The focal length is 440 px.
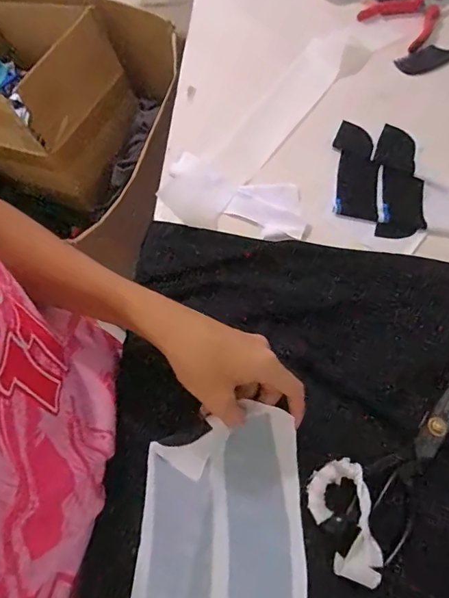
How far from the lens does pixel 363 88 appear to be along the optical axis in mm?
620

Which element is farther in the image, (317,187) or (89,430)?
(317,187)

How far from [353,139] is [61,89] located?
75.2 cm

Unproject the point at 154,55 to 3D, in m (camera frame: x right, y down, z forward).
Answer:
(-0.149, -0.517, 0.917)

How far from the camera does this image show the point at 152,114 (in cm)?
97.8

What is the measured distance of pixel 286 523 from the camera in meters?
0.379

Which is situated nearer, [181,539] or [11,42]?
[181,539]

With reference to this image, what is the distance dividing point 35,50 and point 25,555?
110.1cm

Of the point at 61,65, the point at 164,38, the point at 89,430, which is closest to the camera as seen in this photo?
the point at 89,430

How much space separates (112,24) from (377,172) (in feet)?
2.359

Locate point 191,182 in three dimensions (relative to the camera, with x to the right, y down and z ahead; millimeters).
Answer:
(-39, -140, 526)

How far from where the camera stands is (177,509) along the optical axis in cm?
38.5

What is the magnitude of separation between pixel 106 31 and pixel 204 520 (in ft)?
3.198

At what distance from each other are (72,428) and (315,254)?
0.985 feet

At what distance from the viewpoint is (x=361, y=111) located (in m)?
0.598

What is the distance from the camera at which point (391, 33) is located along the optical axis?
2.159 feet

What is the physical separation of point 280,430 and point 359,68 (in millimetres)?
538

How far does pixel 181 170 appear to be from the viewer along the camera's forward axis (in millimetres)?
529

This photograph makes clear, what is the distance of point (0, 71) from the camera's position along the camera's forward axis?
1.036 meters

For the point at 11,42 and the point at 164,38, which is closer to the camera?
the point at 164,38

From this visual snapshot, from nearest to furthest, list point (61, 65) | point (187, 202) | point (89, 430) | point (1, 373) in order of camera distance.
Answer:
1. point (1, 373)
2. point (89, 430)
3. point (187, 202)
4. point (61, 65)

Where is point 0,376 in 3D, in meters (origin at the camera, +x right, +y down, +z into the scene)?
(-0.134, 0.046, 0.266)

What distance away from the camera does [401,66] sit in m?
0.648
